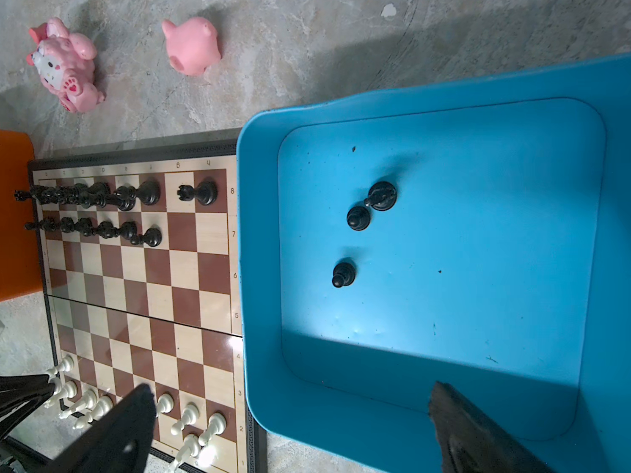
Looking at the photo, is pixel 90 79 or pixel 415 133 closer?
pixel 415 133

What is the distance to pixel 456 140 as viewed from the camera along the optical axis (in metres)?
0.17

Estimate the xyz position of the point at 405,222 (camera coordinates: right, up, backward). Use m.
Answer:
(0.057, 0.008, -0.190)

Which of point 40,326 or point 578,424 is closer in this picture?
point 578,424

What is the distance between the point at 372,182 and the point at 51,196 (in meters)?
0.30

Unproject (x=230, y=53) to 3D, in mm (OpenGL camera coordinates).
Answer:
(-66, 133, -217)

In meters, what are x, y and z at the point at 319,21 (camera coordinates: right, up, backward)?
(0.002, 0.136, -0.195)

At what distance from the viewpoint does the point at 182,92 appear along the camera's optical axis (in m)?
0.23

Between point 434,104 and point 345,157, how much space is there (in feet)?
0.19

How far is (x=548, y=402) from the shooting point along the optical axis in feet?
0.58

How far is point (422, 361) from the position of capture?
0.20m

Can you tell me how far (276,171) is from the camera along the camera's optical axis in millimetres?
212

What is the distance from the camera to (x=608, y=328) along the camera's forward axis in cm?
14.9

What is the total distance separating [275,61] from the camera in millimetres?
207

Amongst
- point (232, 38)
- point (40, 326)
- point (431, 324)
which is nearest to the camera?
point (431, 324)

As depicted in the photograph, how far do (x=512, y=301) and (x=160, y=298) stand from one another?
10.46 inches

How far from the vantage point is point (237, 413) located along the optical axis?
0.24m

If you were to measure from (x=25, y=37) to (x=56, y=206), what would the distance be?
18.2 centimetres

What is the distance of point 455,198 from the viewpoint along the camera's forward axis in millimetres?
180

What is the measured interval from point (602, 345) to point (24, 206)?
506mm

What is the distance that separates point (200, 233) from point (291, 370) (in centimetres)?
12.8

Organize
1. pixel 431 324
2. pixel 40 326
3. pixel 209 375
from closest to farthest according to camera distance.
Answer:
pixel 431 324 < pixel 209 375 < pixel 40 326

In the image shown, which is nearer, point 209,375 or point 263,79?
point 263,79
